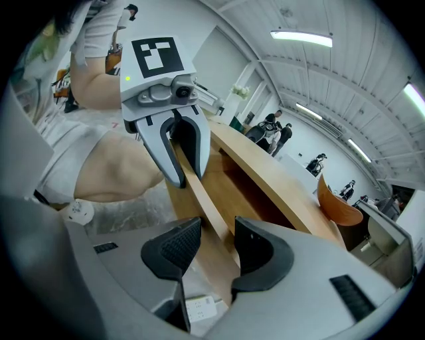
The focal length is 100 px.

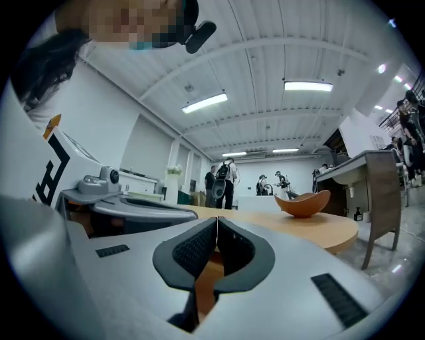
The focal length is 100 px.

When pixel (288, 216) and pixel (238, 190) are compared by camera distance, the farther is pixel (238, 190).
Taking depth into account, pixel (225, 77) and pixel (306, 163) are 17 ft apart.
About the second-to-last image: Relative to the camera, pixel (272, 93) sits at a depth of 11 ft.
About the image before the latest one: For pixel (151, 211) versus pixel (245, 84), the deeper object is pixel (245, 84).
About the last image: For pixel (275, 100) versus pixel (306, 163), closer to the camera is pixel (275, 100).
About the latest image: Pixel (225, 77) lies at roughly 6 ft from the camera.
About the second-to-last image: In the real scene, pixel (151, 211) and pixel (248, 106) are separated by 14 ft, point to point.
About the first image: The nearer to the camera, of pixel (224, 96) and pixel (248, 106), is pixel (224, 96).
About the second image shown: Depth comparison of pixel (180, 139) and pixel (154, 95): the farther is pixel (180, 139).
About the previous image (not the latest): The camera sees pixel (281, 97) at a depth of 11 ft.
